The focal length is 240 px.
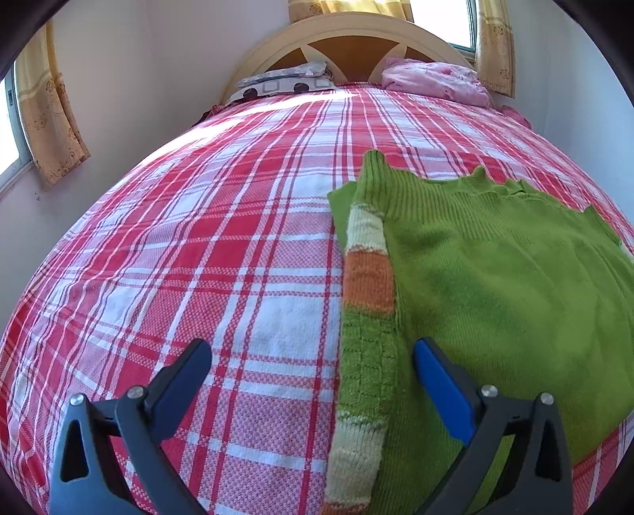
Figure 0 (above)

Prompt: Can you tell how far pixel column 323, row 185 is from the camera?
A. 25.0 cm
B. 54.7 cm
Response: A. 25.0 cm

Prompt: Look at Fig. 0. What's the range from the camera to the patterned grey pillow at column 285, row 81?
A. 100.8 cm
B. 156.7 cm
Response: A. 100.8 cm

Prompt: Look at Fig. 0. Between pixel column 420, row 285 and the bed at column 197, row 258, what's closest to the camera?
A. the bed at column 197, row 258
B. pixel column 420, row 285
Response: B. pixel column 420, row 285

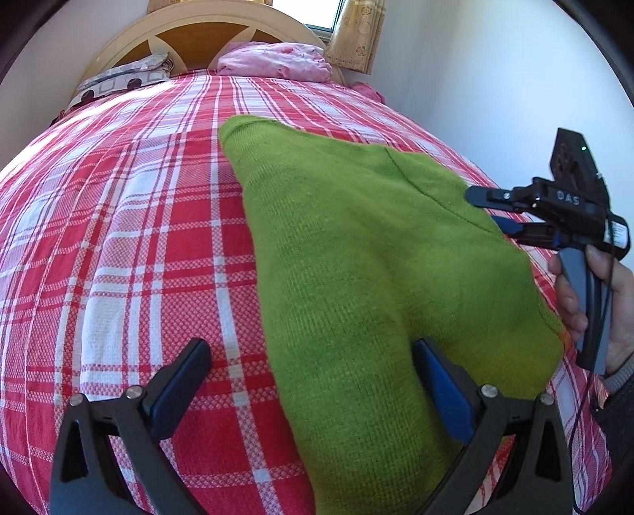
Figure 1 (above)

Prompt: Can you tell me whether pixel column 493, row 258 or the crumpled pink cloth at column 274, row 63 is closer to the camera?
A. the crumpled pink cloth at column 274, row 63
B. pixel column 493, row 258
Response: B. pixel column 493, row 258

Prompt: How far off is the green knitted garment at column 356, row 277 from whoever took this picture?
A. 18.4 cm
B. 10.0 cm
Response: B. 10.0 cm

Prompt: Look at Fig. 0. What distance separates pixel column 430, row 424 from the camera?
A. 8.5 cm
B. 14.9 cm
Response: A. 8.5 cm

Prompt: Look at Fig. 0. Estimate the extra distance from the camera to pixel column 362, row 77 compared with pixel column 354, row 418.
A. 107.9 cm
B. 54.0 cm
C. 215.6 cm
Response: A. 107.9 cm

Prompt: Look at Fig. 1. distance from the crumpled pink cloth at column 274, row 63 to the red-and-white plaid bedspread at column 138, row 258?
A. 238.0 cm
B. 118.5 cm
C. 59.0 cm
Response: B. 118.5 cm

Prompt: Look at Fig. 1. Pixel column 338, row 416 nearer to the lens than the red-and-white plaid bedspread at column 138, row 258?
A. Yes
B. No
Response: A. Yes

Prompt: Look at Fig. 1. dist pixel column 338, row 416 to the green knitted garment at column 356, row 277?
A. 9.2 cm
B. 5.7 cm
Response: B. 5.7 cm

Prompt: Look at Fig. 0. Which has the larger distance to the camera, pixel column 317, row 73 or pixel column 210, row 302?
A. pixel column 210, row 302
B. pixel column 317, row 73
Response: B. pixel column 317, row 73

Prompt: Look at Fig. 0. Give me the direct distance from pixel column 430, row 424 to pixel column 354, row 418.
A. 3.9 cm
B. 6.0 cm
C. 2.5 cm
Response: A. 3.9 cm

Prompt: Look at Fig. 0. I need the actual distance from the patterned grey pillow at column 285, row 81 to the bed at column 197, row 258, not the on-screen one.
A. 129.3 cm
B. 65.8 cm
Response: A. 129.3 cm

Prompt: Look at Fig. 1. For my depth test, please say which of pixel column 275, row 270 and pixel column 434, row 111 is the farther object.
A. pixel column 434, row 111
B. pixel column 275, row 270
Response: A. pixel column 434, row 111

